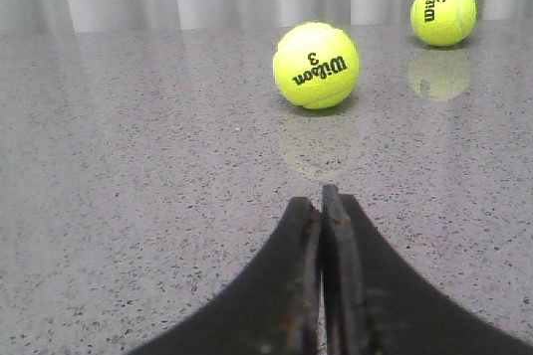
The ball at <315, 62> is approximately 0.066 m in width.
